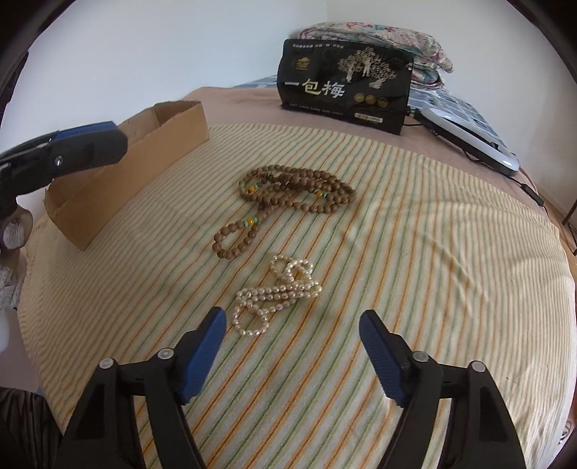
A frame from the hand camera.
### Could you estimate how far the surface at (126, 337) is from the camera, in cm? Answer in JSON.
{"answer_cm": 12.2}

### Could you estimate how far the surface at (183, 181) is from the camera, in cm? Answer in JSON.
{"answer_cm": 22.7}

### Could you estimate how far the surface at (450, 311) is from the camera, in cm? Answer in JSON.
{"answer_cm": 12.5}

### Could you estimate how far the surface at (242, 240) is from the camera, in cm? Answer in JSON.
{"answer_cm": 17.2}

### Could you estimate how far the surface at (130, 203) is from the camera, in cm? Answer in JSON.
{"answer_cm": 21.4}

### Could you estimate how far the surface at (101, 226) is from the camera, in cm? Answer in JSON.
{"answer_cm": 19.3}

